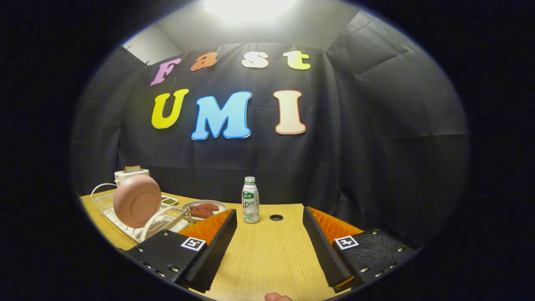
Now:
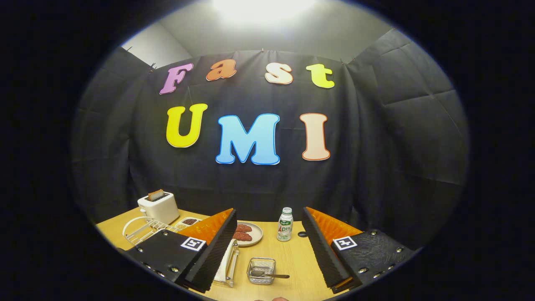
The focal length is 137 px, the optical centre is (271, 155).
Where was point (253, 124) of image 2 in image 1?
[227, 101]
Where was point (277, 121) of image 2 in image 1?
[249, 97]
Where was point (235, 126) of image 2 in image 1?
[211, 104]
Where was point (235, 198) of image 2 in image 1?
[208, 176]
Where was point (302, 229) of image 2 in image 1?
[277, 210]
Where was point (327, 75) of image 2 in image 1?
[303, 59]
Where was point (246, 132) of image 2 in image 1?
[220, 109]
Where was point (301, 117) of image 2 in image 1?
[275, 94]
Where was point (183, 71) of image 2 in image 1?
[172, 65]
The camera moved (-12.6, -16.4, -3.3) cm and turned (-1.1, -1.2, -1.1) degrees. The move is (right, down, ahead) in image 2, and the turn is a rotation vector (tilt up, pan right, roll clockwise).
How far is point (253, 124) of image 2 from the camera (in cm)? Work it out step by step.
In image 1: (227, 101)
Lens distortion: too large to triangulate
Depth: about 71.1 cm
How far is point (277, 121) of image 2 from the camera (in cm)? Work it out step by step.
In image 1: (249, 97)
Lens distortion: too large to triangulate
Depth: about 71.5 cm
